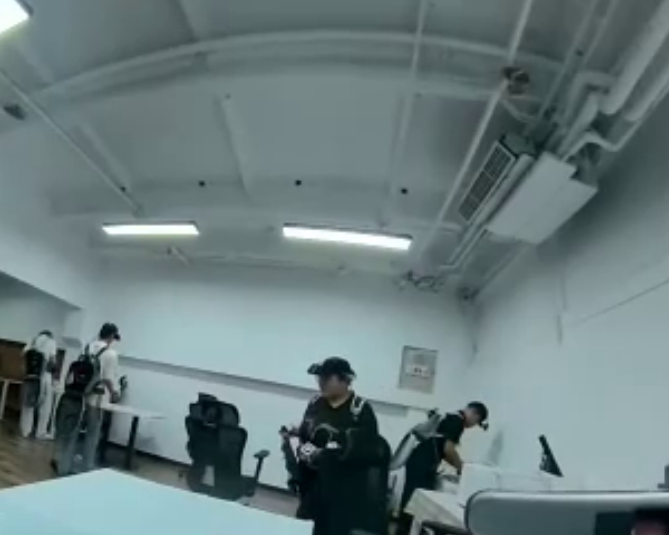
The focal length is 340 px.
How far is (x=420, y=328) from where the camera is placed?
4.499m

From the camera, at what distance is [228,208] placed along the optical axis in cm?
363.5

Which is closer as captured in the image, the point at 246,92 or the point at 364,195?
the point at 246,92

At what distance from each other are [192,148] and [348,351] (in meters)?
2.927

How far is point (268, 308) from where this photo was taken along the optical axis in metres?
4.469

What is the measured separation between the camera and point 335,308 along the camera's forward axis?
14.840 feet

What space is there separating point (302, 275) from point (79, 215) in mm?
3032

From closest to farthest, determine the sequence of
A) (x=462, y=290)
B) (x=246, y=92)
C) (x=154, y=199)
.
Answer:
1. (x=246, y=92)
2. (x=154, y=199)
3. (x=462, y=290)

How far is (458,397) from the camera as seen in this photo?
420.3cm

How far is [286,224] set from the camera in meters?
3.300

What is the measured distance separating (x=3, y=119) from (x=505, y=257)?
5257 millimetres

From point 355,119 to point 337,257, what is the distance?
1893 millimetres

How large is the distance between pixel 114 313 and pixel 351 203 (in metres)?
3.579

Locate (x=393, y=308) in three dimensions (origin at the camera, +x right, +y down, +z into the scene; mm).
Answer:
(765, 508, 4574)

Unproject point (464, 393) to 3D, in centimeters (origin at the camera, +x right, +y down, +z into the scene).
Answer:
(172.4, 147.6, 426.0)

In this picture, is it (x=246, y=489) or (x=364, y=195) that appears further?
(x=364, y=195)

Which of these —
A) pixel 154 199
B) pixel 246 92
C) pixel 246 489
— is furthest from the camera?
pixel 154 199

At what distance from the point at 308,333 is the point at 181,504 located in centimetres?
359.2

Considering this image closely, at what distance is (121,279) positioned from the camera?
4468mm

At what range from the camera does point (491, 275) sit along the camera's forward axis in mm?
4270

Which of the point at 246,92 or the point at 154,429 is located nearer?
the point at 246,92

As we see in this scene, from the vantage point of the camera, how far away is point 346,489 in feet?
4.297

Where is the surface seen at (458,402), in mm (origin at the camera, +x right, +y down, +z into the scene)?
(1628, 1571, 4183)
